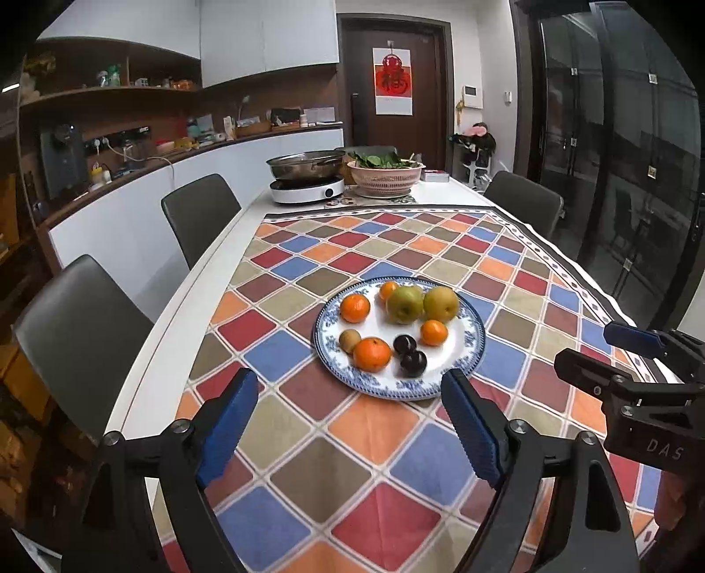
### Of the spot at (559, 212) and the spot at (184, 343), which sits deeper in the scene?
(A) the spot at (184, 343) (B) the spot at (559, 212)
B

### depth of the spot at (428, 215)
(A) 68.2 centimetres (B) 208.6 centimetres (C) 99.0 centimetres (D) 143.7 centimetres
A

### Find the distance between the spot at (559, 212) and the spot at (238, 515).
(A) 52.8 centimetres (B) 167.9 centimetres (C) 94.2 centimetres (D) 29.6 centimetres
C

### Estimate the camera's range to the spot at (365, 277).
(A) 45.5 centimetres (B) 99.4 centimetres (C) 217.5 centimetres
A

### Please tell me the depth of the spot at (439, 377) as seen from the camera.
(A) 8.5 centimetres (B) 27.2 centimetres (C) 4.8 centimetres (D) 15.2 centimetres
B

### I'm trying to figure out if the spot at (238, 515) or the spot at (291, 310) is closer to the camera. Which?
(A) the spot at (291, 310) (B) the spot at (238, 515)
B

